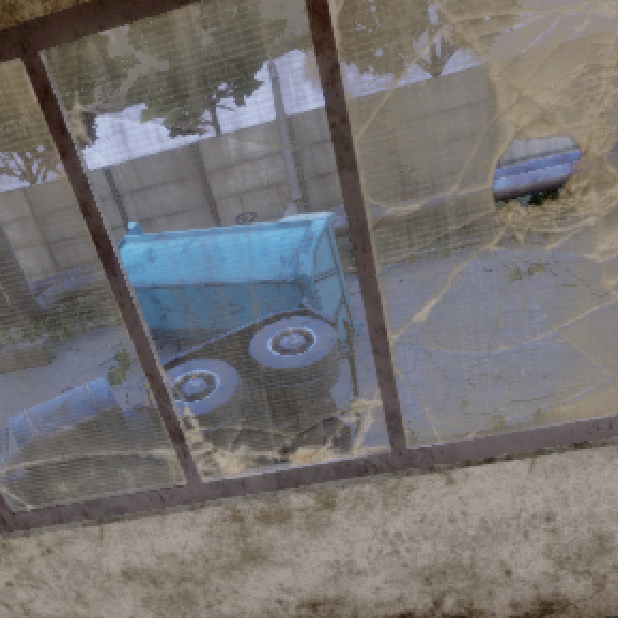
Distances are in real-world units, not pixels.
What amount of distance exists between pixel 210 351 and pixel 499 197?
38.5 feet

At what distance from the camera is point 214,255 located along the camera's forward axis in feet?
50.2

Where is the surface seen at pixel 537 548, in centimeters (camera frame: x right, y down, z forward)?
(80, 86, 238)

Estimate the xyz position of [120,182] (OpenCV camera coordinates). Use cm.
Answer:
(-601, -380, 2206)

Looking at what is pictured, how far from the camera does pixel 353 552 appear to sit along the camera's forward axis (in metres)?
2.40

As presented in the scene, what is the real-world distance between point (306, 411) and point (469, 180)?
11850 millimetres

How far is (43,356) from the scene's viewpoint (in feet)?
59.9

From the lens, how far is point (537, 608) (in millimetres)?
2495

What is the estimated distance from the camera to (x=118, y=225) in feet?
74.4

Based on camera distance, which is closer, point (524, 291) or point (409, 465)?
point (409, 465)

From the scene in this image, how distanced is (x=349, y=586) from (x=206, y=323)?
13791mm

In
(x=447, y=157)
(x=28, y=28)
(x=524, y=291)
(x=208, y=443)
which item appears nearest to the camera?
(x=28, y=28)

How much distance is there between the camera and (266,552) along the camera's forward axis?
7.88 ft

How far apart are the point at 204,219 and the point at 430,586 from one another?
20.9 meters

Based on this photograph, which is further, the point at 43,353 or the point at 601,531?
the point at 43,353

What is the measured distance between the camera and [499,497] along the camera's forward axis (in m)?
2.29

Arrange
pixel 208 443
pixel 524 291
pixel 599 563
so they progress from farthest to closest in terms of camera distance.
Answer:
pixel 524 291 → pixel 208 443 → pixel 599 563

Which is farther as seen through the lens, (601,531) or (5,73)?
(5,73)

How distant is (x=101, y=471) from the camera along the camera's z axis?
32.4 ft

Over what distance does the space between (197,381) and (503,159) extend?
15.5 meters

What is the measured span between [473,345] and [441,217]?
813cm

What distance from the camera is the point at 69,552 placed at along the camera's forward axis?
2.41 metres

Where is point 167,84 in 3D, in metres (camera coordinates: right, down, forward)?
(-5.36, -8.08, 26.71)
